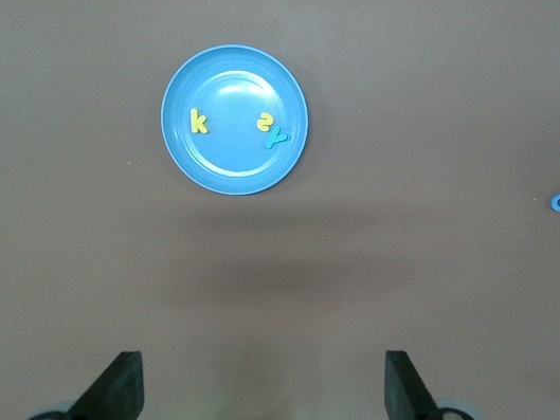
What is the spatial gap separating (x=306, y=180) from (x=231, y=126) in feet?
0.425

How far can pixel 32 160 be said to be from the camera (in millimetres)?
600

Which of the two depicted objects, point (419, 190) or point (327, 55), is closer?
point (327, 55)

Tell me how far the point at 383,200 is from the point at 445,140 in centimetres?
11.9

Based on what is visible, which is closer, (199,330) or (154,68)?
(154,68)

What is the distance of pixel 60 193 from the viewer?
0.610 meters

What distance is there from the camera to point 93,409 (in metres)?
0.116

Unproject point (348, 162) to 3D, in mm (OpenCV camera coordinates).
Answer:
(98, -67, 578)

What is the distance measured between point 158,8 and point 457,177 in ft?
1.546

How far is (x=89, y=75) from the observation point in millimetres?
568

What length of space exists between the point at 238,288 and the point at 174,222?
13.9cm

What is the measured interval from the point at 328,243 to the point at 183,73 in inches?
12.27

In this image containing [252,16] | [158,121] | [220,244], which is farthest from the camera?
[220,244]

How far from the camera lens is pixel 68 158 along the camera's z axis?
1.958 feet

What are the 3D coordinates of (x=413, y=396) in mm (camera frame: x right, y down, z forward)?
(39, 54, 117)

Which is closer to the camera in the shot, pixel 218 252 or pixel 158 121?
pixel 158 121

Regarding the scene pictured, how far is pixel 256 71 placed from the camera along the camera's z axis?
0.547 m

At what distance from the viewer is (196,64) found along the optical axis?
542 mm

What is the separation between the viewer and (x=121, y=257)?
629 mm

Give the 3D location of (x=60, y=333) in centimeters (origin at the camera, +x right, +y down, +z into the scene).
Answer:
(-35.1, 19.8, 66.4)

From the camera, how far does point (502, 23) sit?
1.723ft

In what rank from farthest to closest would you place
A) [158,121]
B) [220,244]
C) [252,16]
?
[220,244] > [158,121] > [252,16]

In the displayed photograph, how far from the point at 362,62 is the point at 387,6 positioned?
77mm
